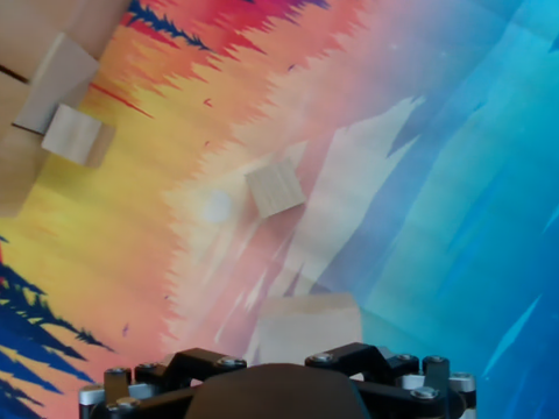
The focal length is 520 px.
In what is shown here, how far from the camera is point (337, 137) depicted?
0.36 metres

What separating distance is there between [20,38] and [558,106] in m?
0.33

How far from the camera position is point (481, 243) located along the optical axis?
1.160 ft

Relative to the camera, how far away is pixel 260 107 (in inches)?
14.07

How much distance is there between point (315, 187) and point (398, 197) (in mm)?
57

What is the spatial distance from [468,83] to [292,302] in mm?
187

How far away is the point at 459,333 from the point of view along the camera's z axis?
35.3 cm

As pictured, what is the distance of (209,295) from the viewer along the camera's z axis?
1.170 ft

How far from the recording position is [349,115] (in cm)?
35.6

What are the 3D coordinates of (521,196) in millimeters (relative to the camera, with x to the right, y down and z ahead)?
(162, -9, 353)

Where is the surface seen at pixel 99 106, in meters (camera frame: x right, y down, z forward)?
(-0.122, -0.070, 0.359)

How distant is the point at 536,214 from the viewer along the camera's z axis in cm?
35.3

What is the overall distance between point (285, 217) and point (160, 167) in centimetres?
9.2

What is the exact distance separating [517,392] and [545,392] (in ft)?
0.06

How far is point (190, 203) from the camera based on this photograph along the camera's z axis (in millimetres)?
358

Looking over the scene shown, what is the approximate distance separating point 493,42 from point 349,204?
144 millimetres

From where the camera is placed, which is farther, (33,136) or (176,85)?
(176,85)

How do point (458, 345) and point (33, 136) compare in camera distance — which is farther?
point (458, 345)

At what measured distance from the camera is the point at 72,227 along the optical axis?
0.36 meters

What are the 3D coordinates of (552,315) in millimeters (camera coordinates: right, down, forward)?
(183, 71, 352)
